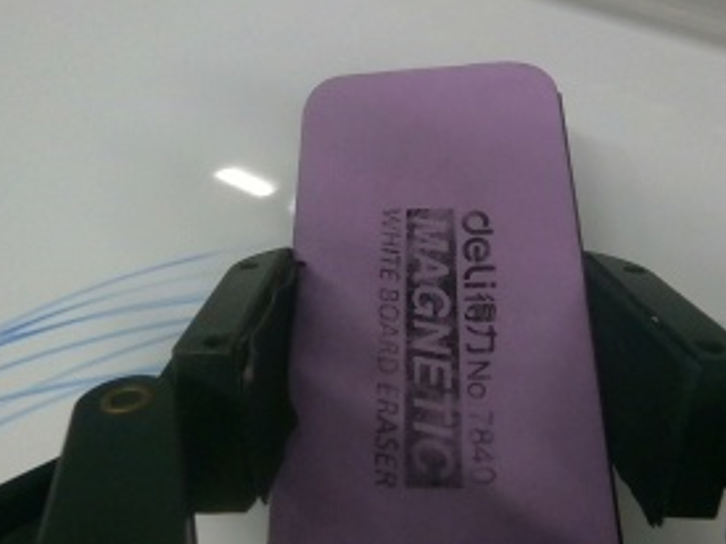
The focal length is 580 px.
more distant: the blue strokes @ x=43, y=347 or the eraser @ x=439, y=347 ... The blue strokes.
depth at the point at x=212, y=33 ... 0.163 metres.
line length the point at x=465, y=479 to the eraser @ x=439, y=347 ... 0.018 metres.
